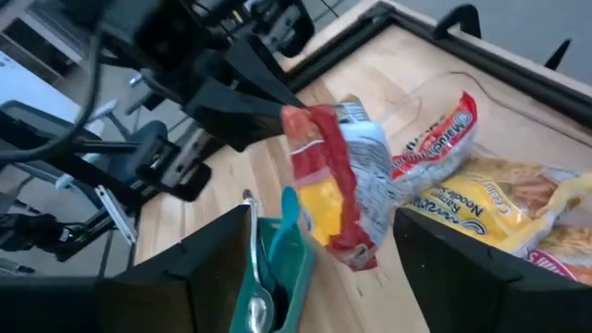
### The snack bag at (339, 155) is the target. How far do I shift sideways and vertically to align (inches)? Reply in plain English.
Move the gripper 0.4in right and 0.3in up.

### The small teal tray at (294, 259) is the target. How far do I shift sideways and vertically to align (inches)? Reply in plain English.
Move the gripper 0.5in left and 8.0in down.

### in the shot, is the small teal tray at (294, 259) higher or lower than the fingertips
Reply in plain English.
In the shot, the small teal tray at (294, 259) appears lower than the fingertips.

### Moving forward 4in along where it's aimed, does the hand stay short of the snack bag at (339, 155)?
no

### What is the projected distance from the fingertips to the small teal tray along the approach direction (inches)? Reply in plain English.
It's 9.5in.

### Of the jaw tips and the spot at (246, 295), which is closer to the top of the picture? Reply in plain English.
The jaw tips are nearer the top of the picture than the spot at (246, 295).

